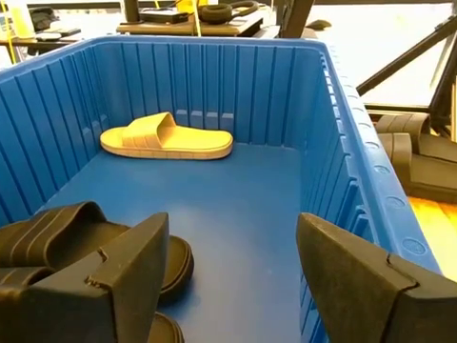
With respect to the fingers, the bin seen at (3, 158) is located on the left.
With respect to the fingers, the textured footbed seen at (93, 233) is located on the left.
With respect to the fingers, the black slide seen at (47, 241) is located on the left.
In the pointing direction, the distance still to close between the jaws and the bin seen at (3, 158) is 27.5 centimetres.
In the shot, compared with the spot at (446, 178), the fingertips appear lower.
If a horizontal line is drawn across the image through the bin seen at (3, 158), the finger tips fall below it.
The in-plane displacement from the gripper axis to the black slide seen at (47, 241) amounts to 17.9 centimetres to the left and 12.2 centimetres down.
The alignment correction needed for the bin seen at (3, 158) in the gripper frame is 26.9 centimetres to the left and 5.8 centimetres down.
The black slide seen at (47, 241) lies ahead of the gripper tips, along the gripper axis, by 18.4 centimetres.
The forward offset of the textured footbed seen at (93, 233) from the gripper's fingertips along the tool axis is 22.9 centimetres.
